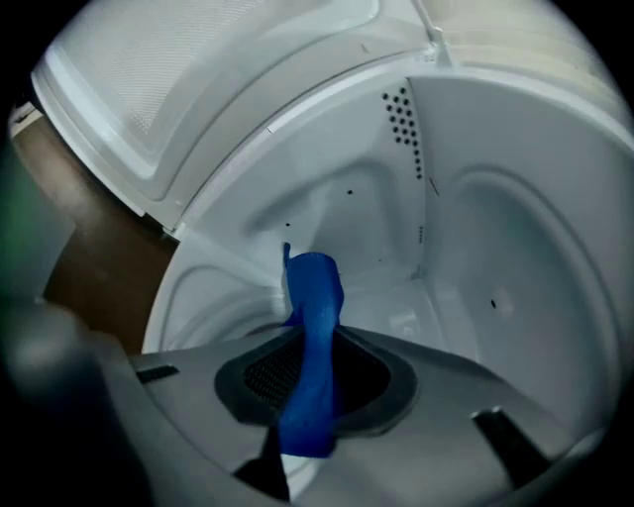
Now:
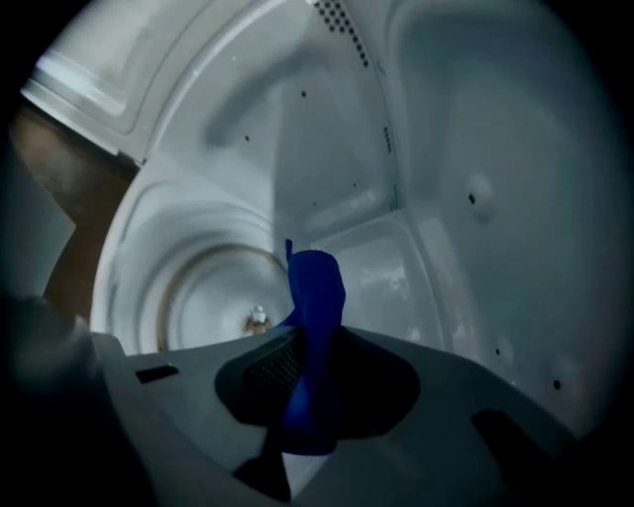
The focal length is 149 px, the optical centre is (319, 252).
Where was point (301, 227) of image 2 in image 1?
hidden
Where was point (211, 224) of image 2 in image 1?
[250, 309]
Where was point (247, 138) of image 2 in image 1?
[288, 224]
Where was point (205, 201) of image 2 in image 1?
[243, 284]
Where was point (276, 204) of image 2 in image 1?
hidden
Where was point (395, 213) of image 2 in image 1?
[416, 281]
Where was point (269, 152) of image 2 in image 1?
[308, 237]
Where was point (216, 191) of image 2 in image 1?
[252, 271]
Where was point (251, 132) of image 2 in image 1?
[292, 219]
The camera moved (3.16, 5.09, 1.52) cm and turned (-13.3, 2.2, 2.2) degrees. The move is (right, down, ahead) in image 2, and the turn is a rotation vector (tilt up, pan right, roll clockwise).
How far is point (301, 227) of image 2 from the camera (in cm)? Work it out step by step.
In image 1: hidden, so can't triangulate
Estimated depth ≈ 23.6 cm
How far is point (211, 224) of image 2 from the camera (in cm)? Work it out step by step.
In image 1: (250, 309)
Lens distortion: too large to triangulate
Estimated depth ≈ 11.9 cm
